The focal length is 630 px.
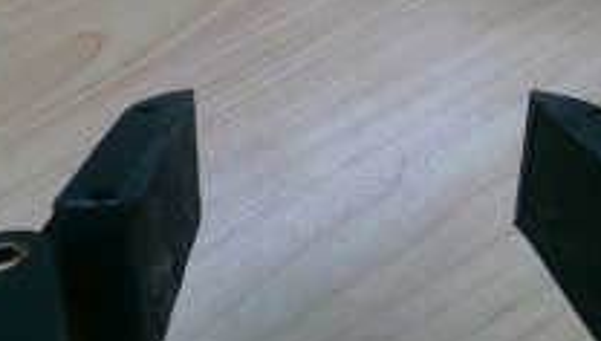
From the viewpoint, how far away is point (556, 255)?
94mm

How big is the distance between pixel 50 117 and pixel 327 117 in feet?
0.268

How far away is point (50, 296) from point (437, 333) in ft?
0.368

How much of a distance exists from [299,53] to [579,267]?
12.6 cm

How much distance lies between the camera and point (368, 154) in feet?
0.589

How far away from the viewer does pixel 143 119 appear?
9.1cm

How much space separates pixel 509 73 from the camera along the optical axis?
0.195 m

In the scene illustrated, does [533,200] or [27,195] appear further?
[27,195]

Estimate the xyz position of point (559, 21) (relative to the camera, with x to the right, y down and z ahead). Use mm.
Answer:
(86, -50, 205)

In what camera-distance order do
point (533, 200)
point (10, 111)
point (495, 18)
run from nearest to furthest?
1. point (533, 200)
2. point (10, 111)
3. point (495, 18)

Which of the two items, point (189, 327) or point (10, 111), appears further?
point (10, 111)

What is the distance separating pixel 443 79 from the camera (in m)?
0.193

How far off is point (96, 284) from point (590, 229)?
63mm

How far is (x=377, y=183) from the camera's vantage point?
6.90 inches

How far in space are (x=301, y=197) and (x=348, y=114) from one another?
0.101ft

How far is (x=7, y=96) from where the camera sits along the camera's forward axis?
18.6 centimetres

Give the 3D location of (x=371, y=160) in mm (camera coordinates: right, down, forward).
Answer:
(20, -3, 178)

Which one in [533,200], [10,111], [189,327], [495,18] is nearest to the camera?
[533,200]

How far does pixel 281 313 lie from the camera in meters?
0.157

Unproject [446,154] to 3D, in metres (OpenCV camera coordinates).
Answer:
(0.042, -0.005, 0.180)

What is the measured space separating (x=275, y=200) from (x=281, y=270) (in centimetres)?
1.9

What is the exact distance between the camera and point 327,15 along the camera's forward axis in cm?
20.5

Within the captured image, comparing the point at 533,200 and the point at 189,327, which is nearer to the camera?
the point at 533,200
